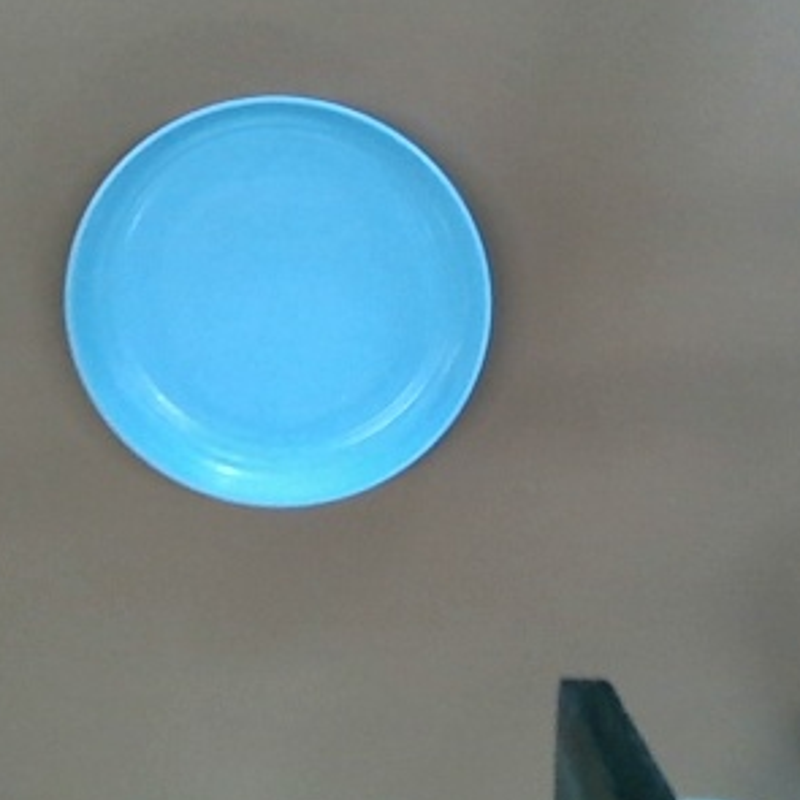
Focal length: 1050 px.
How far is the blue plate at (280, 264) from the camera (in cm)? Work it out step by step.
Physical size ≈ 19.8 cm
Opposite edges: (66, 301), (489, 301)
Size in pixels = 489 − 66 = 423 px
Distance = focal length × physical size ÷ size in pixels = 1050 × 19.8 ÷ 423 = 49.1 cm
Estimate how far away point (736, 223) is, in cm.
49.8
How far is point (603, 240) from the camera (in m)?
0.501
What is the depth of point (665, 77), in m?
0.480
